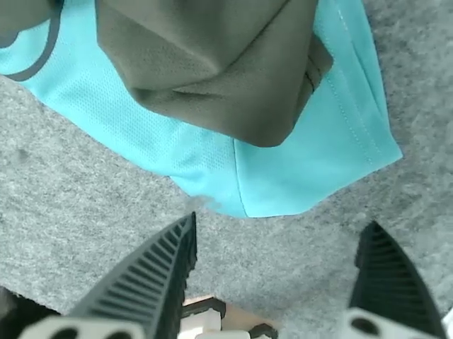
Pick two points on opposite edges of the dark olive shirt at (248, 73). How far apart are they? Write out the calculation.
Actual size ≈ 9.5 cm
Edges: (119, 73), (323, 73)
Size in the image = 323 − 119 = 204 px
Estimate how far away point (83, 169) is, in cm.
19.0
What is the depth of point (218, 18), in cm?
10.6
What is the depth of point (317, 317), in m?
0.26
